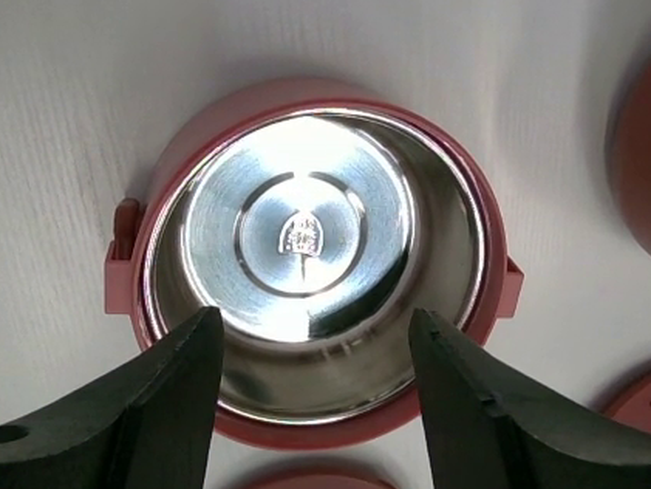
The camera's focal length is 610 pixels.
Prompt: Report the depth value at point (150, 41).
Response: around 24.0cm

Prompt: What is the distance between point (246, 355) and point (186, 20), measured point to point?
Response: around 14.8cm

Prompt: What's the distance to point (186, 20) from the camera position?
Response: around 24.0cm

